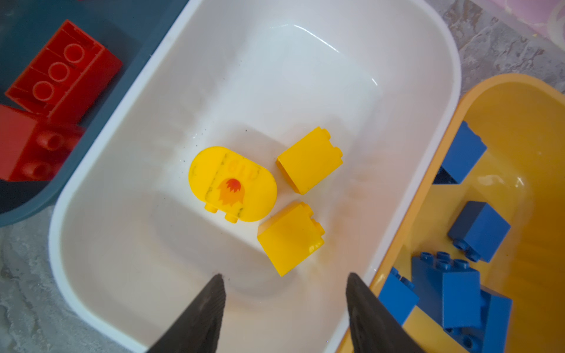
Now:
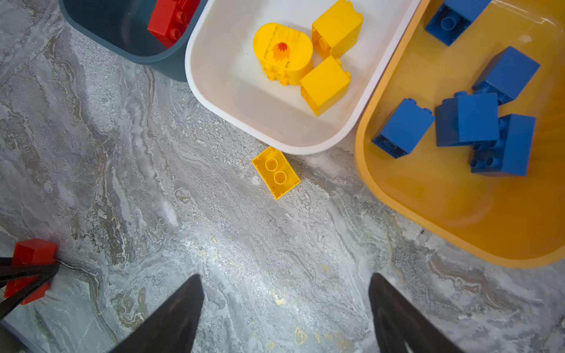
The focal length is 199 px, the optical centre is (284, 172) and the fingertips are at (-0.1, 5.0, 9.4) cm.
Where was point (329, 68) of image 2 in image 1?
[297, 223]
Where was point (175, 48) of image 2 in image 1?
[38, 203]
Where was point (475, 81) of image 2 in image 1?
[450, 228]
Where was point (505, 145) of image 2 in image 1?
[485, 330]
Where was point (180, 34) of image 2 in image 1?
[51, 172]
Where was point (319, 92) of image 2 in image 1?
[282, 258]
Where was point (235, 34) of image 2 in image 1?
[163, 145]
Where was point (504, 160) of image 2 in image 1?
[483, 348]
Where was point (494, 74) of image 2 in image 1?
[471, 234]
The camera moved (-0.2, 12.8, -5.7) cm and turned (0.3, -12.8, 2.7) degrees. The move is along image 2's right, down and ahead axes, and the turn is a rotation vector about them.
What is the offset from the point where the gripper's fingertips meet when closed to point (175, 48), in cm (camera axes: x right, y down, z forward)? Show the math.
Match in image 1: (38, 203)
Lens distortion: small
Without the rotation = (38, 203) rotated by (-0.3, 12.8, -2.7) degrees = (128, 206)
Disparity in y = 206 − 48 = 158 px
Pixels from centre = 206 − 172 = 34 px
Depth = (focal length × move down − pixels from centre × move ahead) / disparity = (199 × 12.8 − 34 × (-5.7)) / 158 = (2547.2 − (-193.8)) / 158 = 2741 / 158 = 17.3 cm
Right of the camera ≈ -9.5 cm
Down from the camera ≈ -10.1 cm
Offset = (right, down, depth) − fingertips = (-9.5, -10.1, 17.3) − (-0.1, 5.0, 9.4) = (-9.4, -15.1, 7.9) cm
Would the fingertips close on that exact spot? no
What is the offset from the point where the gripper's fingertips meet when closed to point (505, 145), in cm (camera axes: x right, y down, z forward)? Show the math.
Match in image 1: (485, 330)
Lens distortion: small
Without the rotation = (485, 330) rotated by (-0.3, 12.8, -2.7) degrees = (617, 372)
Disparity in y = 372 − 145 = 227 px
Pixels from centre = 372 − 172 = 200 px
Depth = (focal length × move down − pixels from centre × move ahead) / disparity = (199 × 12.8 − 200 × (-5.7)) / 227 = (2547.2 − (-1140)) / 227 = 3687.2 / 227 = 16.2 cm
Right of the camera = (x − centre x) × depth / focal length = (505 − 284) × 16.2 / 199 = 18.0 cm
Down from the camera = (y − centre y) × depth / focal length = (145 − 172) × 16.2 / 199 = -2.2 cm
Offset = (right, down, depth) − fingertips = (18.0, -2.2, 16.2) − (-0.1, 5.0, 9.4) = (18.1, -7.2, 6.8) cm
Would the fingertips close on that exact spot? no
